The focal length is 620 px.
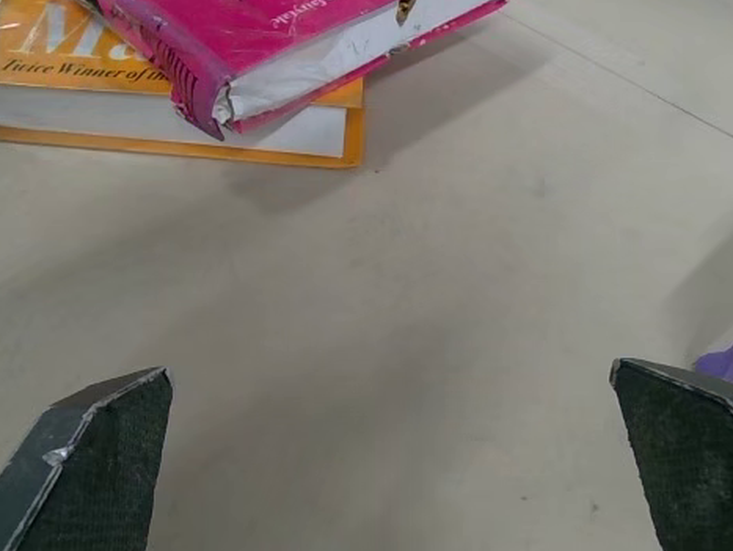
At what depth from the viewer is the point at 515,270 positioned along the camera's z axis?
227mm

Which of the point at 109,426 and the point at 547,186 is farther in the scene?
the point at 547,186

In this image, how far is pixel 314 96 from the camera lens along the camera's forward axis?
0.229 m

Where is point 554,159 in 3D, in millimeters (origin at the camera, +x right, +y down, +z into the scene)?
(80, -49, 270)

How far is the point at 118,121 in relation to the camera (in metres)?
0.240

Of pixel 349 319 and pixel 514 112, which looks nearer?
pixel 349 319

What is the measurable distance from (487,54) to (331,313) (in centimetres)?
17.7

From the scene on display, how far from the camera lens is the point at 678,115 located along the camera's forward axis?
30.0 cm

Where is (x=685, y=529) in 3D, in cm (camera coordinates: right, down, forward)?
(4.2, 3.4, 8.1)

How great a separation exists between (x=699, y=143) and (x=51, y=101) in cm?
27.5

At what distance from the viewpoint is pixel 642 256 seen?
0.785 feet

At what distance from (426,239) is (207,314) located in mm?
84

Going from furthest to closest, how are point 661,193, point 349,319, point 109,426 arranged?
point 661,193
point 349,319
point 109,426

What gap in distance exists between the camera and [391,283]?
0.217 meters

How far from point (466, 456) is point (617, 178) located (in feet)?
0.494

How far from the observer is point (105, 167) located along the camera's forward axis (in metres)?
0.243

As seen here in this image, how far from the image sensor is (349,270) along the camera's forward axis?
0.719 feet

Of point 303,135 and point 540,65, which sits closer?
point 303,135

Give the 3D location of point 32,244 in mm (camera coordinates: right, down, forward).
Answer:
(-119, -11, 214)

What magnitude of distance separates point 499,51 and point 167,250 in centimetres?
19.7

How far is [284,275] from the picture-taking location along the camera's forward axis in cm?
21.5

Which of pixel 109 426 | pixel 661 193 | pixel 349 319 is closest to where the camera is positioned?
pixel 109 426

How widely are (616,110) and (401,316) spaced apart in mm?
165
